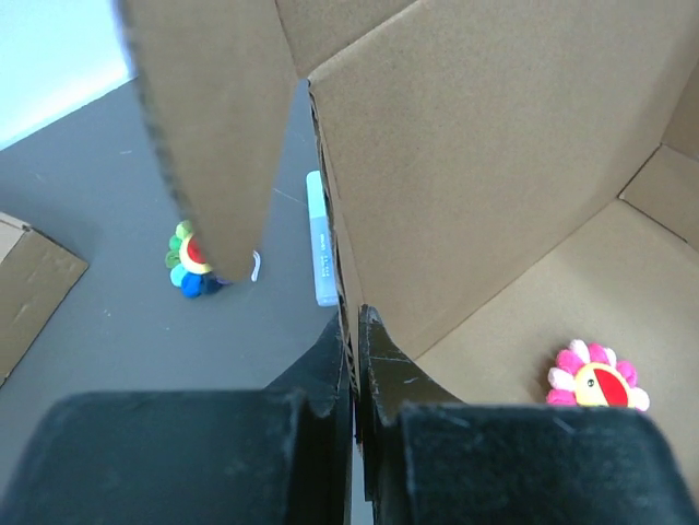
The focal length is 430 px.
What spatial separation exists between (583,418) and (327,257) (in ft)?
0.99

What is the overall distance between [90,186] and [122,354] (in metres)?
0.18

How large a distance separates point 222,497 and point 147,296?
0.35 meters

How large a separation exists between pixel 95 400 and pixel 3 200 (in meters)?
0.49

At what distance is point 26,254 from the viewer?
311 millimetres

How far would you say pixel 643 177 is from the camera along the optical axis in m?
0.33

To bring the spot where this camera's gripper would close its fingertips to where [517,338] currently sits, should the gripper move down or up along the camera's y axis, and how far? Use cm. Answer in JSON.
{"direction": "down", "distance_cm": 3.5}

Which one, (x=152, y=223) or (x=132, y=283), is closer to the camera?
(x=132, y=283)

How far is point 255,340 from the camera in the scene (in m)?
0.32

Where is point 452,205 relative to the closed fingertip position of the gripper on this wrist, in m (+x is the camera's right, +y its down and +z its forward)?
(0.043, -0.046, 0.045)

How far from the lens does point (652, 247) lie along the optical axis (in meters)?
0.33

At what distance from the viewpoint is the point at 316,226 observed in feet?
1.13

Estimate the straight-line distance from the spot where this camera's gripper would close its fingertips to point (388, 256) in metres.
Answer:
0.04

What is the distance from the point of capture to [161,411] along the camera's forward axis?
0.03m

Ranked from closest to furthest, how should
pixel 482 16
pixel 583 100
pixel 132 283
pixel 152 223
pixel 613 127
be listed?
pixel 482 16 < pixel 583 100 < pixel 613 127 < pixel 132 283 < pixel 152 223

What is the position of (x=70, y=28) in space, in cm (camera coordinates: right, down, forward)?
(-27.6, -22.7, 41.0)

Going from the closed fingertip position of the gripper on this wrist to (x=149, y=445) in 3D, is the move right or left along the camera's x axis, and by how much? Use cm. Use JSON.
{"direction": "left", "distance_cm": 1.6}

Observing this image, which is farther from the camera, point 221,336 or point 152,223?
point 152,223

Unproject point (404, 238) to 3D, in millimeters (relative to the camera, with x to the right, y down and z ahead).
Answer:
(22, -11, 186)

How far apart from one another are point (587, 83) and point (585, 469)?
0.705 feet

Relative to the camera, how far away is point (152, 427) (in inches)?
1.28

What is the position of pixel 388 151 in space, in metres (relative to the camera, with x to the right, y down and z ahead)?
(0.011, -0.037, 0.143)

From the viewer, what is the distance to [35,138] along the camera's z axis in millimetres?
433

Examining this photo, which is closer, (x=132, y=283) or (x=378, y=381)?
(x=378, y=381)

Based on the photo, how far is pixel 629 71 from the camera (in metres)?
0.21

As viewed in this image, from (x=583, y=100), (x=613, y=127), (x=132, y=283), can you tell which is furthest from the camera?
(x=132, y=283)

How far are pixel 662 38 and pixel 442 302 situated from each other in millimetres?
179
